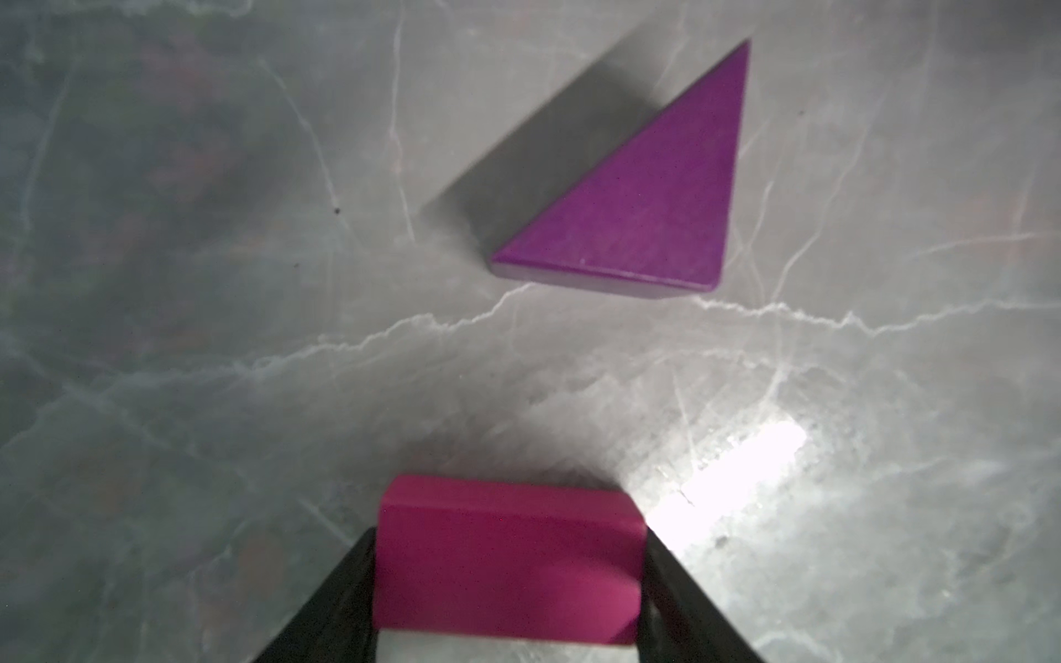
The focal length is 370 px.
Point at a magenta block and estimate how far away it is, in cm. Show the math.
Location: (503, 560)
Edges: (376, 550), (641, 571)
Apparent size = sqrt((641 - 376)^2 + (571 - 550)^2) = 266 px
Physical size: about 5.9 cm
Depth = focal length * physical size / apparent size = 370 * 5.9 / 266 = 8.2 cm
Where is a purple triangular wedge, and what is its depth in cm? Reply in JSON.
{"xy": [631, 236], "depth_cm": 7.0}
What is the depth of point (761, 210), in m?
0.095
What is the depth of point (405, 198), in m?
0.095
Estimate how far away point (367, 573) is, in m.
0.079
